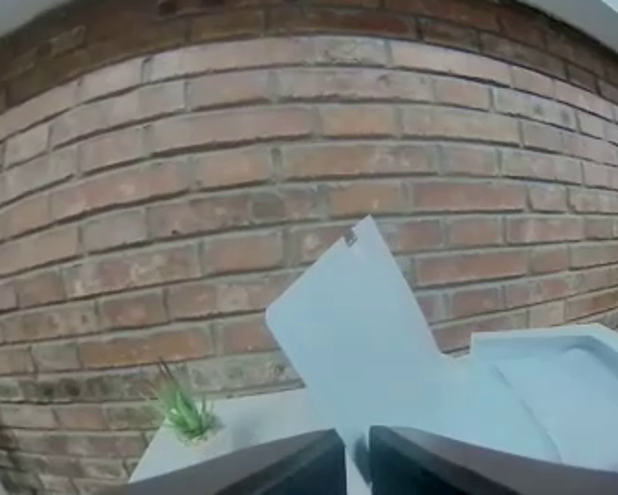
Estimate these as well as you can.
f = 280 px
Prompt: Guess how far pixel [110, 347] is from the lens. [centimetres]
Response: 37.5

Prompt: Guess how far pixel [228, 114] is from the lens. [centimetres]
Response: 37.7

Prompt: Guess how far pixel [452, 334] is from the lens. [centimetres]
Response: 40.2

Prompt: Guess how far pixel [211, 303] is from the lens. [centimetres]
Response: 38.2

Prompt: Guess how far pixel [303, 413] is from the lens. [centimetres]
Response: 32.6

